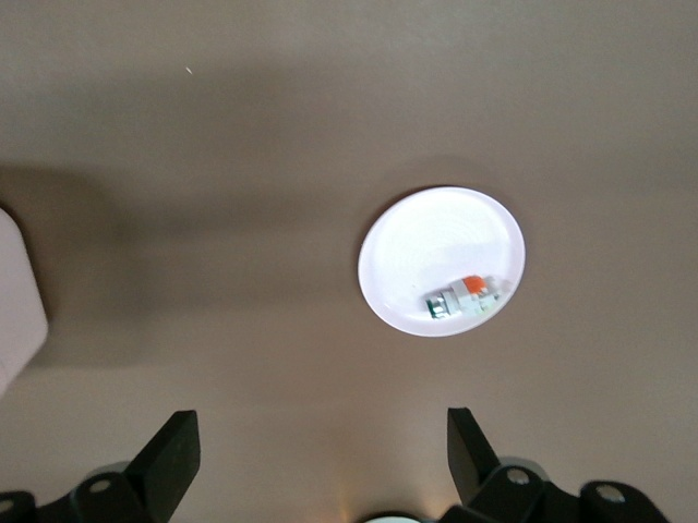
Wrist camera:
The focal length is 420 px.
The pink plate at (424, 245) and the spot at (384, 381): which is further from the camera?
spot at (384, 381)
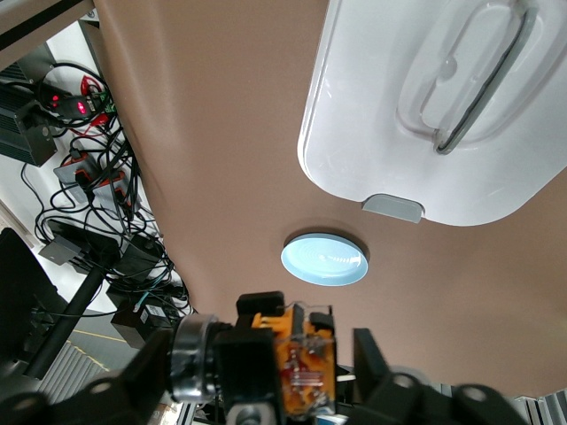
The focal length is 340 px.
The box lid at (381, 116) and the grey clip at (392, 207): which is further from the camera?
grey clip
